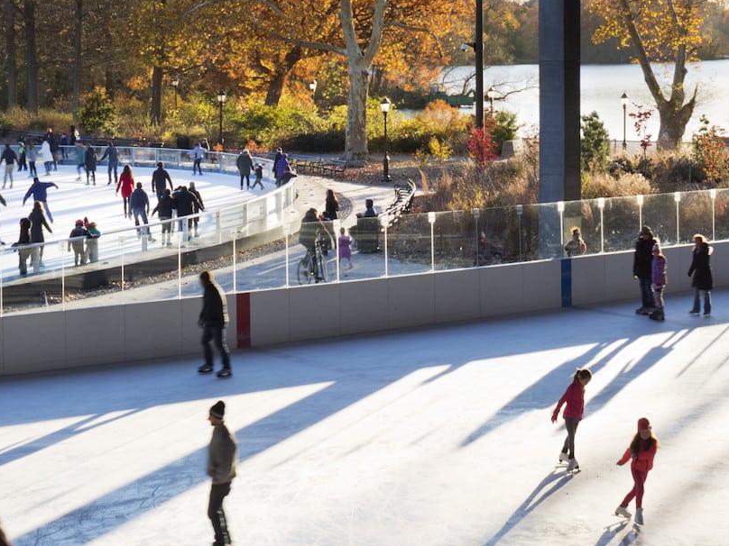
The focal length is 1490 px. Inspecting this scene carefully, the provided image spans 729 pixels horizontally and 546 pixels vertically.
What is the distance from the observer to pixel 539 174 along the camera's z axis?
30197 mm

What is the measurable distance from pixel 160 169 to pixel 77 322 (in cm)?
2062

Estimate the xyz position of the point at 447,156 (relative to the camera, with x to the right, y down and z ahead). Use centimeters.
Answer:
(275, -389, 4948)

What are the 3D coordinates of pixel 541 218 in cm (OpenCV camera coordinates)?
(274, -85, 2306)

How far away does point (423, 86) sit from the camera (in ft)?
190

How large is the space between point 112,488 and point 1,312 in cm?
568

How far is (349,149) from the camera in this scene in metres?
51.1

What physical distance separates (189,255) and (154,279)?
621 millimetres

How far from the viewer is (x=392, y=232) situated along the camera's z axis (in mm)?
21320

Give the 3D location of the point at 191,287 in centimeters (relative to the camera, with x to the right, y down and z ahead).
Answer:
(-230, 19, 1993)

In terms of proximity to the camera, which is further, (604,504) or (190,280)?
(190,280)

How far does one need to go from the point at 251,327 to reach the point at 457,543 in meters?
8.57

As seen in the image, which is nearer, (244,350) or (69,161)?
(244,350)

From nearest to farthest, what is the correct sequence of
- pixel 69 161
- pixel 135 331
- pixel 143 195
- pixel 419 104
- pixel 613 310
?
pixel 135 331 → pixel 613 310 → pixel 143 195 → pixel 69 161 → pixel 419 104

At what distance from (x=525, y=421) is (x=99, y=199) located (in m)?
28.4

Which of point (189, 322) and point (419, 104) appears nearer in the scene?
point (189, 322)

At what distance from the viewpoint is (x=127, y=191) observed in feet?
124

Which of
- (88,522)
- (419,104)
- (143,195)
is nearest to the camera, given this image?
(88,522)

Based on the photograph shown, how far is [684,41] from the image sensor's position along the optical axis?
46544mm

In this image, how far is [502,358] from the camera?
63.2ft

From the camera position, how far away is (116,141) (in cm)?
5738

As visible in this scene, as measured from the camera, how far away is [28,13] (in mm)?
72956

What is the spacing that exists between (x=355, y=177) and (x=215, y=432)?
3421 cm
